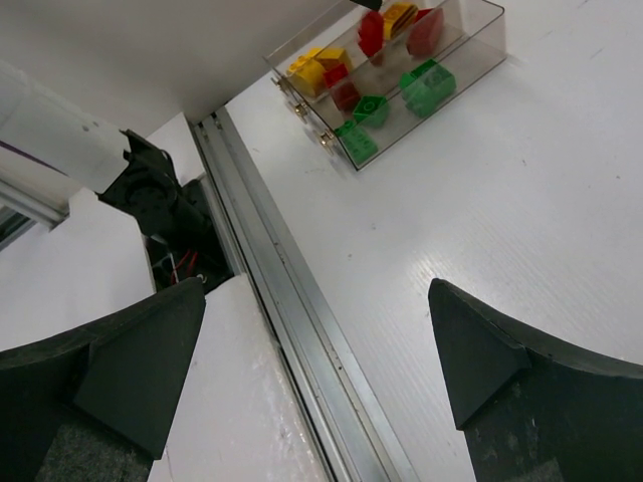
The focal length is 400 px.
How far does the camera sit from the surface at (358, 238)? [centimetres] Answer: 42
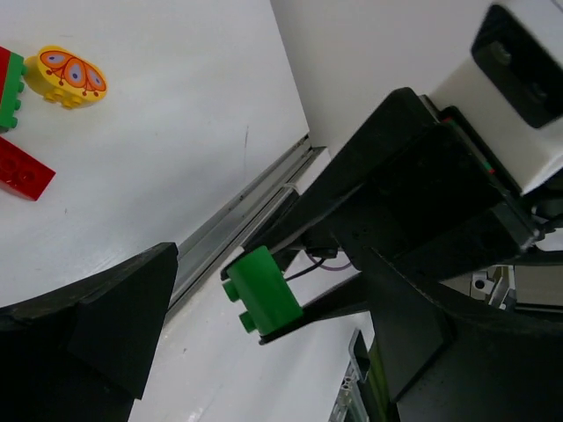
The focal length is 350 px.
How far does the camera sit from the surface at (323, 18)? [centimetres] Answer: 69
